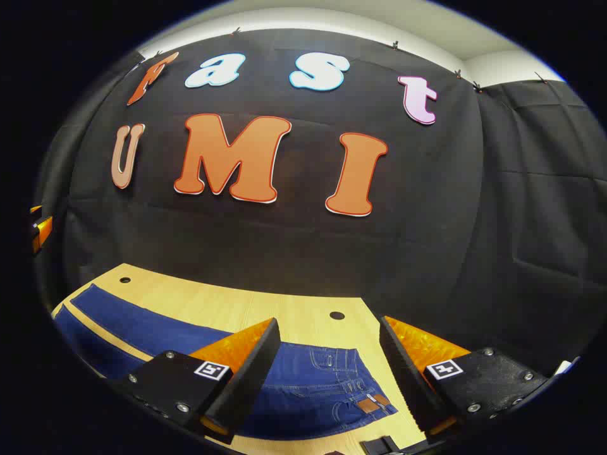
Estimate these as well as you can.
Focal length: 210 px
estimated depth of the wooden table seen at (250, 309): 23.6 inches
the surface at (234, 91) depth value: 17.8 inches
the surface at (312, 322) vs the surface at (367, 299) nearer: The surface at (312, 322)
